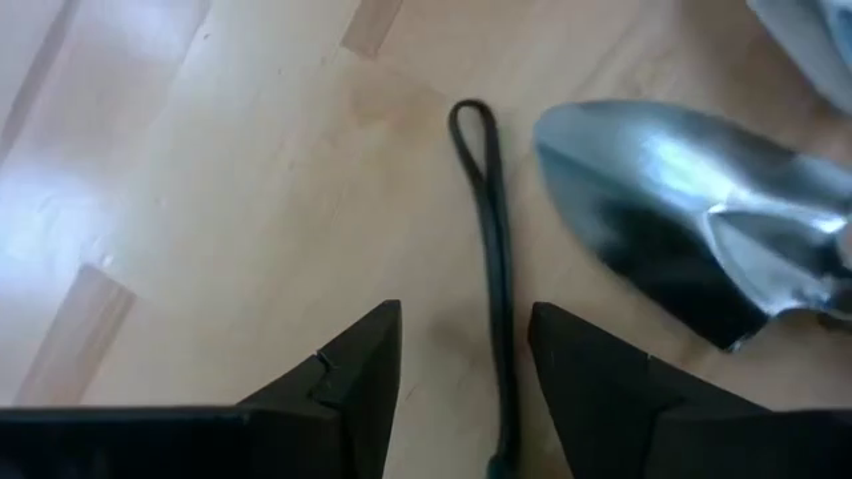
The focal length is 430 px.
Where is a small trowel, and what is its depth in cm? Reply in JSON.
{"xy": [708, 212], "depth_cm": 9.3}
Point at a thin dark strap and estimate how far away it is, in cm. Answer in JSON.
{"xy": [489, 192], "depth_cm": 10.9}
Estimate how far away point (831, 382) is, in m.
0.097
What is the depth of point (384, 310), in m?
0.098
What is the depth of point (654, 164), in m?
0.097
